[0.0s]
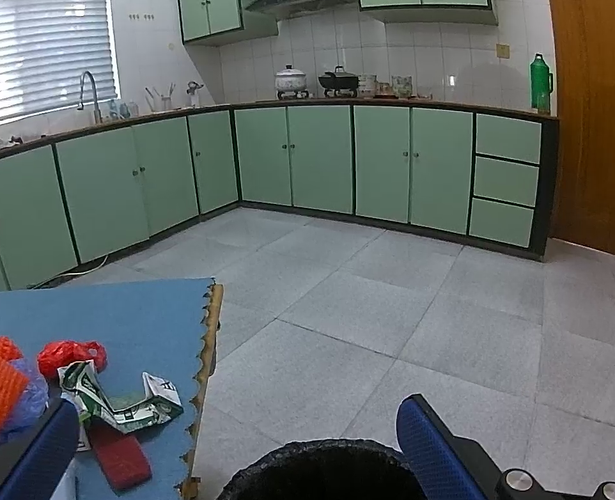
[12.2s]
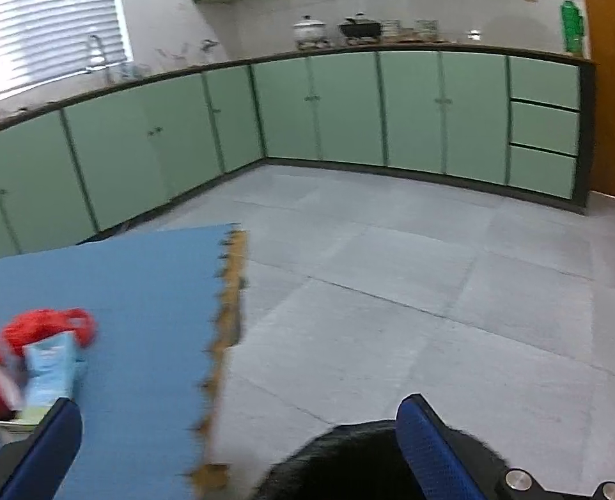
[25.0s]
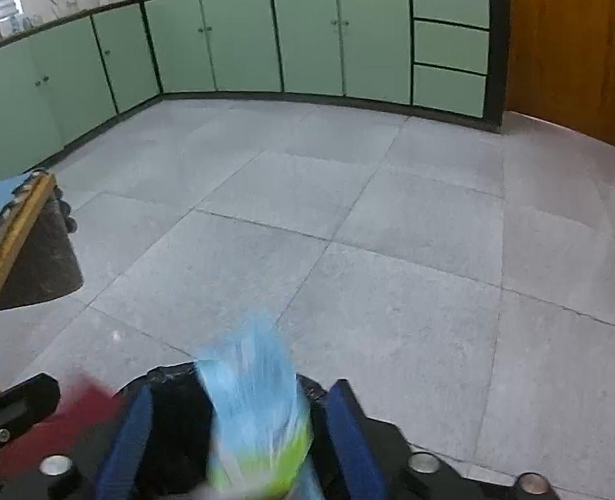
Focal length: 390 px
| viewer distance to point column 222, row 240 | 1.1 m |
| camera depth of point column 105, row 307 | 0.9 m |
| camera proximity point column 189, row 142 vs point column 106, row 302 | point column 106, row 302 |
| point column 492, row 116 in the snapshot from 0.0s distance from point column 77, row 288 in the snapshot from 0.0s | 1.9 m |
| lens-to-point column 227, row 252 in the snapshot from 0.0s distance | 2.1 m |
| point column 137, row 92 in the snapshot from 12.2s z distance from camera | 1.8 m |
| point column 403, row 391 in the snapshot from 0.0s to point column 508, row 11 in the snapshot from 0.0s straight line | 2.3 m |
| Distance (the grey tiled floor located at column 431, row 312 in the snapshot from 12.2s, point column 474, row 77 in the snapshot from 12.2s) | 1.3 m |
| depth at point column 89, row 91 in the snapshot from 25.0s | 1.9 m |
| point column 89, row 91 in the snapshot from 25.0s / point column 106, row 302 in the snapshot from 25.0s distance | 1.6 m |
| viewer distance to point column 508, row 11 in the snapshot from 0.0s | 1.9 m |
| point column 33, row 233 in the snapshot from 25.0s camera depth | 0.4 m |
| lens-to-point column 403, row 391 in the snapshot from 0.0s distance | 1.1 m |
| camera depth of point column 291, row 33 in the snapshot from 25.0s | 1.8 m |
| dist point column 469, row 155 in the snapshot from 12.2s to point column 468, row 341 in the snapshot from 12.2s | 1.2 m |
